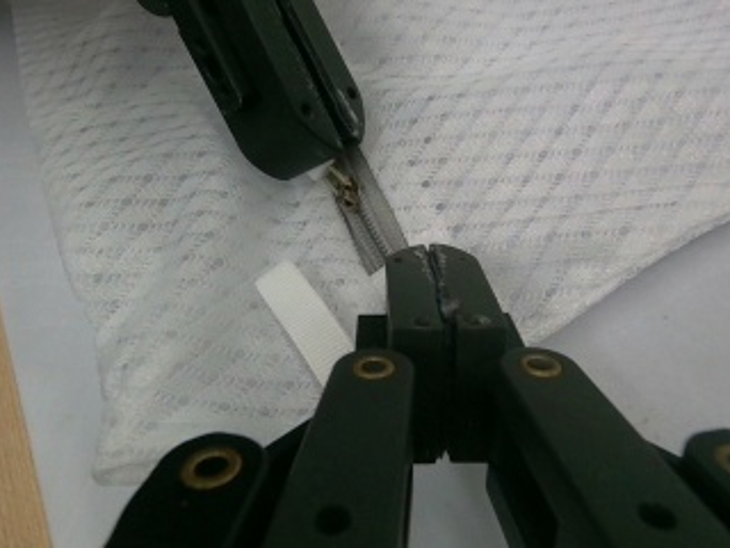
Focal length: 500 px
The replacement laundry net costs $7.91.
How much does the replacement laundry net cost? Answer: $7.91
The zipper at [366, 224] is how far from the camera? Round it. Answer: It's 0.13 m away.
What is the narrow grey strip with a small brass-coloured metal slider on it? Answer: It is a zipper.
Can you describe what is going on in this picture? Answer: Two black robotic grippers are positioned over a white mesh fabric item lying on a pale surface. They meet at a short grey zipper with a brass-coloured slider, and a white ribbed strap lies next to it. A strip of wood-coloured surface shows at the left edge.
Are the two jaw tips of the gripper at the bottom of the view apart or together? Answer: Together
